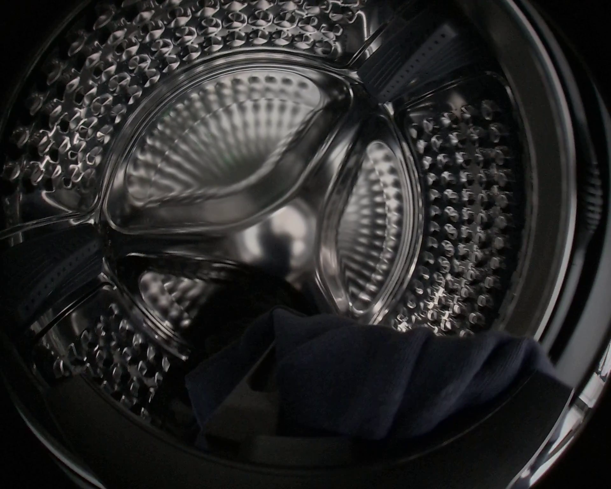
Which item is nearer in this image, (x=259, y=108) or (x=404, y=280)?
(x=259, y=108)

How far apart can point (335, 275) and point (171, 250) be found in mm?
197

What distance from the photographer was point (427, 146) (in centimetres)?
19.1

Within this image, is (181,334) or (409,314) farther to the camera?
(409,314)

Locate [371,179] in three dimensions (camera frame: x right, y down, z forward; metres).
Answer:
(0.095, -0.092, 0.219)

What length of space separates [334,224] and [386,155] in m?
0.155

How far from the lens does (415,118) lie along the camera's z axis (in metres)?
0.179

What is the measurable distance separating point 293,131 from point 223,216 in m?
0.128

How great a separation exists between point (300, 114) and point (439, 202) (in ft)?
0.808

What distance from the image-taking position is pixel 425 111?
0.160 meters

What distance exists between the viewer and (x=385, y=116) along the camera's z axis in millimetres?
206

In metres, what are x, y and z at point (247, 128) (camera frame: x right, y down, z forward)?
(-0.067, -0.133, 0.161)

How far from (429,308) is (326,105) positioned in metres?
0.348

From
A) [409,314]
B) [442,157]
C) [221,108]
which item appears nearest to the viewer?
[221,108]

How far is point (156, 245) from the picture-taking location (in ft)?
0.495

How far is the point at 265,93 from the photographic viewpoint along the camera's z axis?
16.4 centimetres

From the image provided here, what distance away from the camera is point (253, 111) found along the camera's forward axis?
0.537 ft

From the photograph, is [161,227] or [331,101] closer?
[161,227]

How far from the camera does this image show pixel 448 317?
0.612 ft

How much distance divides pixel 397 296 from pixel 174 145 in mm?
410

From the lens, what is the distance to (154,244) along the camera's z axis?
0.150 m

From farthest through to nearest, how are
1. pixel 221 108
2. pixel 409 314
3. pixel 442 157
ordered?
pixel 409 314
pixel 442 157
pixel 221 108

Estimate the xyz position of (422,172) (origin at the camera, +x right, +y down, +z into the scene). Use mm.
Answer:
(194, -117, 225)
